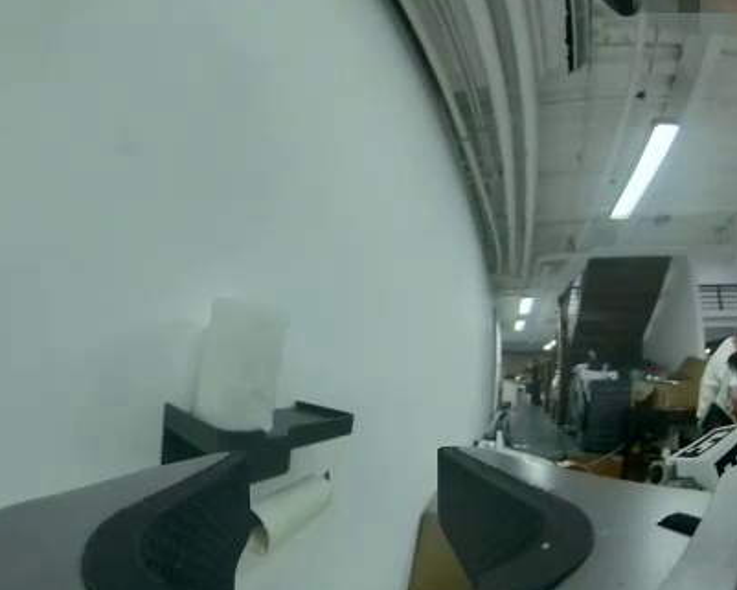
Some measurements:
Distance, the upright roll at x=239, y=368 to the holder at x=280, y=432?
around 2.3 inches

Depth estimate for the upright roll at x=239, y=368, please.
around 7.4 inches

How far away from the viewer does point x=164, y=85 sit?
around 7.5 inches

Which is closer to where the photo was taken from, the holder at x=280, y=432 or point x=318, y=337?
the holder at x=280, y=432

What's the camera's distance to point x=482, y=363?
around 101.3 inches

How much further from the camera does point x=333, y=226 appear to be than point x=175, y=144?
around 9.0 inches

